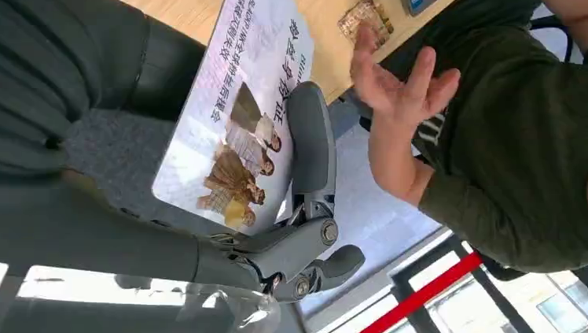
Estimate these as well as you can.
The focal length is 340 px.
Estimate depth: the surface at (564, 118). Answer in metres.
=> 0.489 m
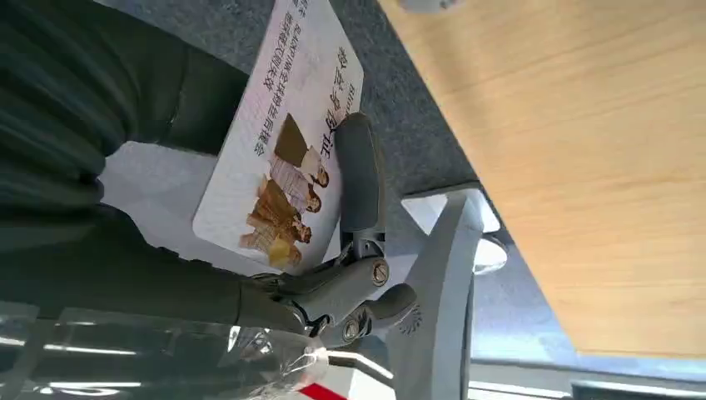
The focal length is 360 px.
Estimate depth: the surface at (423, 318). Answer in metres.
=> 1.028 m
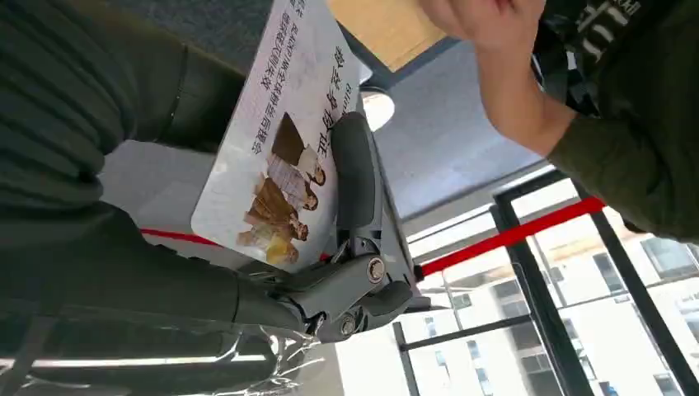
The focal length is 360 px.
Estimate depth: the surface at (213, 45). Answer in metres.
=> 1.142 m
